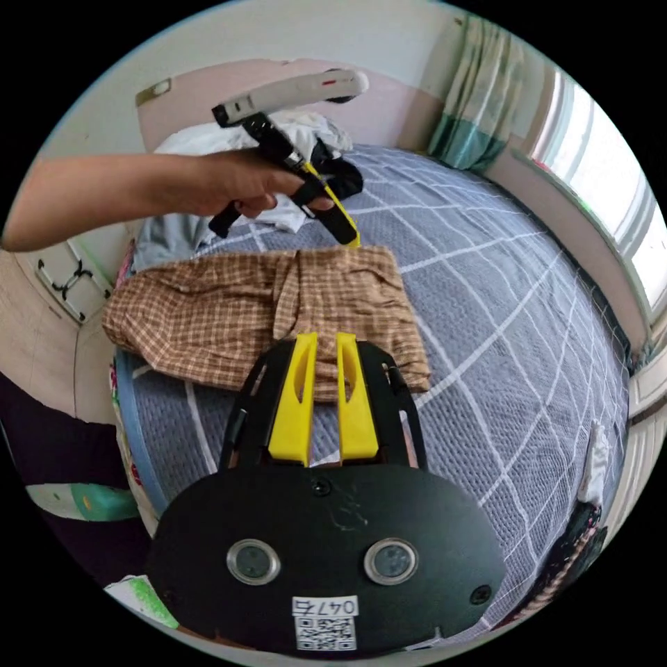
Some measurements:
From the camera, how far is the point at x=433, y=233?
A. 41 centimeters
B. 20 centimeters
A

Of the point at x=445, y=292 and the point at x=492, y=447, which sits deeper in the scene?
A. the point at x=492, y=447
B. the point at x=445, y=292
B

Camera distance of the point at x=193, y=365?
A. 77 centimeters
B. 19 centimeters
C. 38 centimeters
B

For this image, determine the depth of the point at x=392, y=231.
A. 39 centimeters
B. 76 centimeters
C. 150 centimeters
A

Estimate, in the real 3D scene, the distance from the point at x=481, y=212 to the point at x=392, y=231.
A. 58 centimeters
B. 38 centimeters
A

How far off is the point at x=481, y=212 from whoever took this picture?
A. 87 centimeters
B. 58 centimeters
B

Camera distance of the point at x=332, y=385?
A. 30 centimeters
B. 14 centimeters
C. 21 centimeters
C

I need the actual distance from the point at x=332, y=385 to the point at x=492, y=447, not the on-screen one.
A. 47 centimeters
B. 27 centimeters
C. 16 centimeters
B

